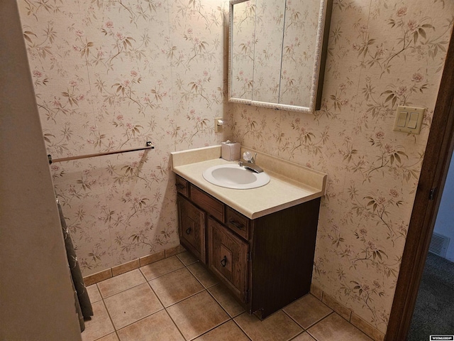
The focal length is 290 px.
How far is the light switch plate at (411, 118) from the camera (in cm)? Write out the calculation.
Opposite edges: (395, 117), (422, 121)
Actual span ≈ 12.0 cm
Span in pixels = √((422 - 395)² + (121 - 117)²) = 27 px
Depth = focal length × actual span / span in pixels = 290 × 12.0 / 27 = 128.9 cm
